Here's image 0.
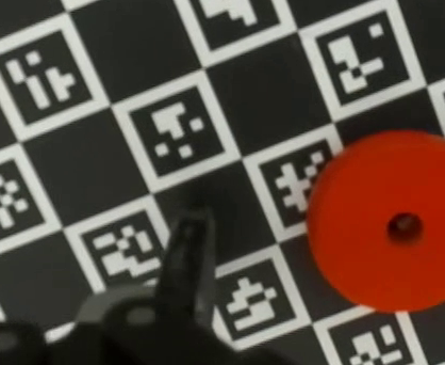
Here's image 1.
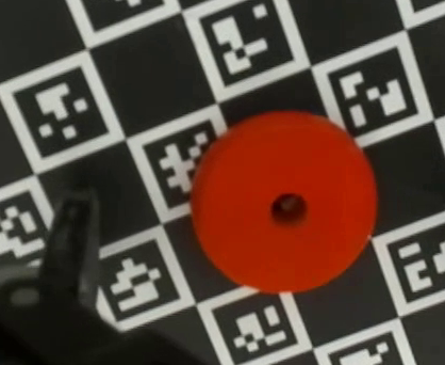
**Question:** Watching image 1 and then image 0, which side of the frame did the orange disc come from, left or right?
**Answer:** Left

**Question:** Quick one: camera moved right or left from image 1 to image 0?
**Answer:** Left

